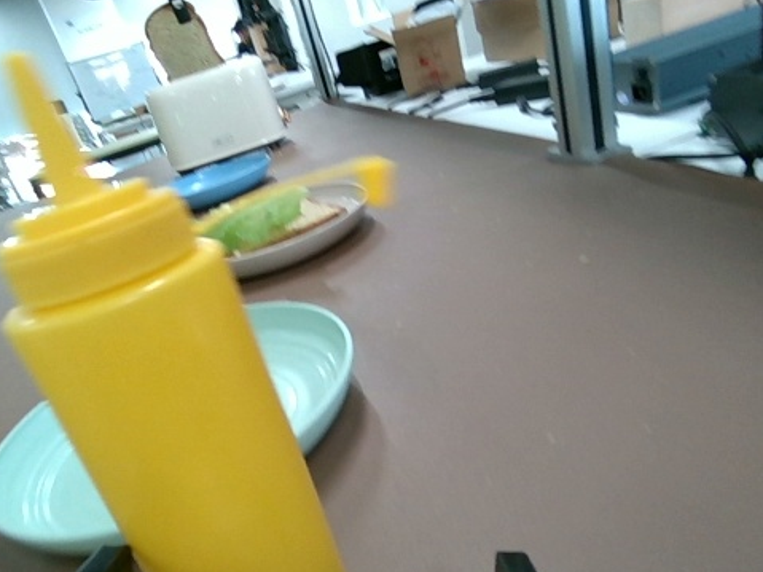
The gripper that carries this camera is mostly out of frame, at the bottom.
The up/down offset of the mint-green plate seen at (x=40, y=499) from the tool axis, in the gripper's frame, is 3 cm down.
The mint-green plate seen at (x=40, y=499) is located 20 cm from the end effector's fingertips.
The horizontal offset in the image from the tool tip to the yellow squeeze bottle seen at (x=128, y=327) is 3 cm to the left.
